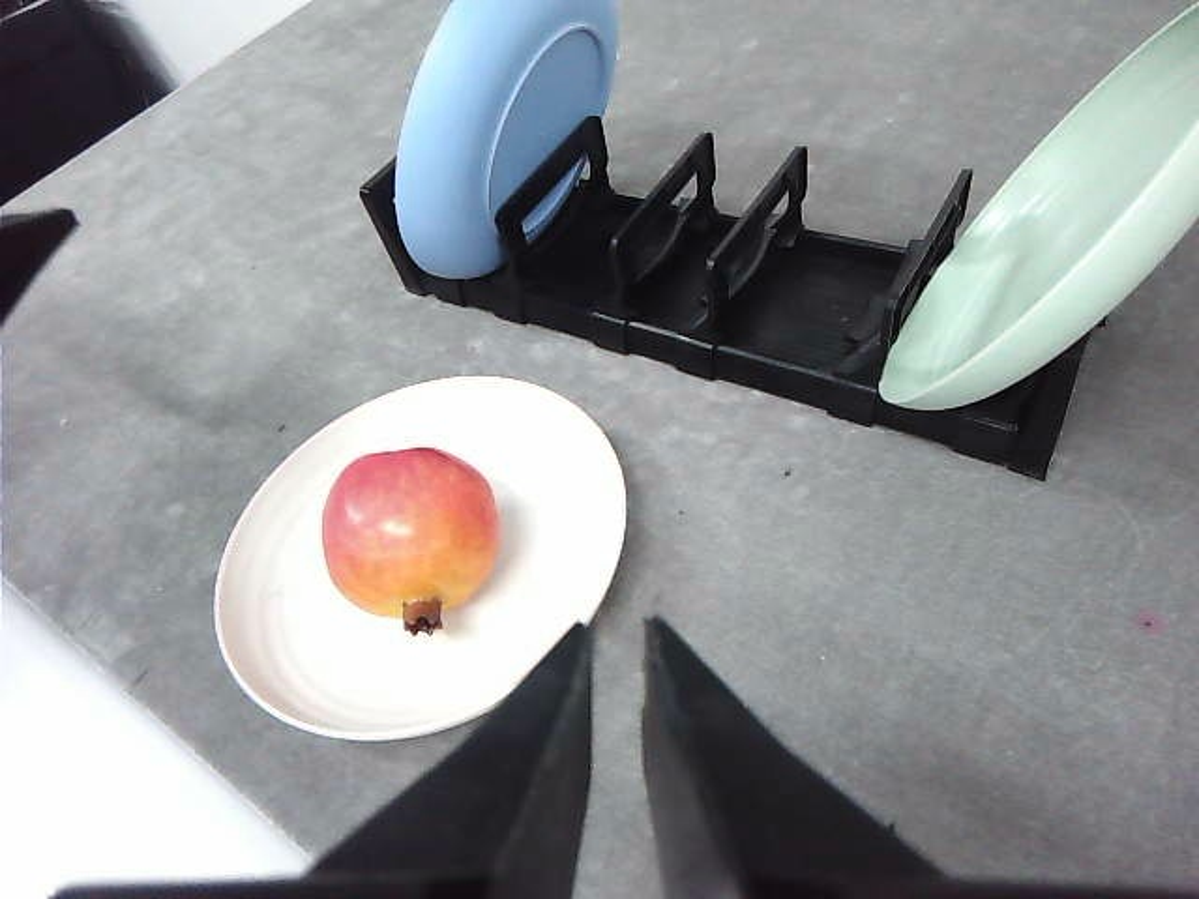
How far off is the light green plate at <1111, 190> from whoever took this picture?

14.8 in

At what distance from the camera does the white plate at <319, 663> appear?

15.4 in

